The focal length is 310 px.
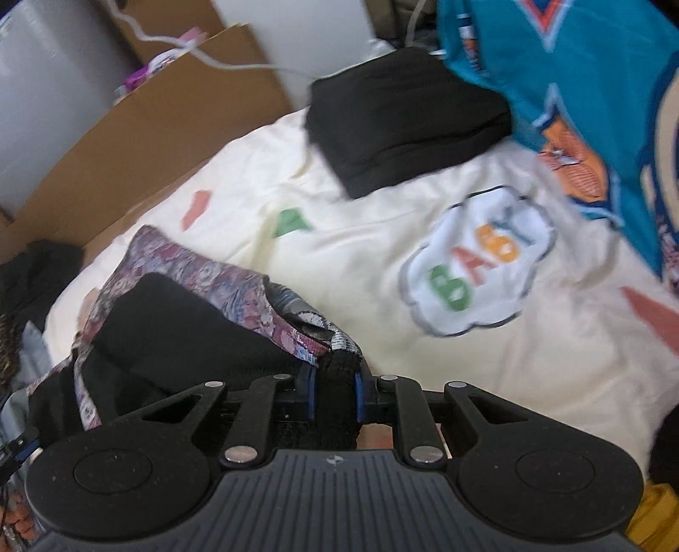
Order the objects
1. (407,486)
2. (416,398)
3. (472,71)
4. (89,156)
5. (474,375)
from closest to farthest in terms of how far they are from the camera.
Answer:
(407,486) < (416,398) < (474,375) < (472,71) < (89,156)

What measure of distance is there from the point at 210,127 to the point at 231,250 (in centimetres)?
31.5

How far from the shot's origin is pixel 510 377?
0.701ft

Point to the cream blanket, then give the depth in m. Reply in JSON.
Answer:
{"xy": [374, 263], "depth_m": 0.308}

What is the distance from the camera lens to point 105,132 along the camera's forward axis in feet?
1.481

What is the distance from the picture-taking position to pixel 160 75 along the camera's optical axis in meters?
0.401

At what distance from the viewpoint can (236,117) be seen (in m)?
0.519

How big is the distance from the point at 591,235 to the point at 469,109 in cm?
21.2

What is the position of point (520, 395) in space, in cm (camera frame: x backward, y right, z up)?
(-20.2, 14.1, -8.3)

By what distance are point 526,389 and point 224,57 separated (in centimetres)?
61.1

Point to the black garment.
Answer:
(178, 327)

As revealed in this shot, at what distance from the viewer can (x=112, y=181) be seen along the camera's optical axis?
0.545 metres

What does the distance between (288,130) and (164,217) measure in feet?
0.866

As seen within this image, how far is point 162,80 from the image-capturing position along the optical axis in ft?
1.347

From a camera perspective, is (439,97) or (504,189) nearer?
(504,189)

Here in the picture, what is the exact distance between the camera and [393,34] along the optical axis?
1.950 ft

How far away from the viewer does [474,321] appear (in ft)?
0.831

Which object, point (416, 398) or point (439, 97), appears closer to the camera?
point (416, 398)

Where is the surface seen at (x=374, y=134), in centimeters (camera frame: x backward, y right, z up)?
(-36.1, 4.8, 18.9)
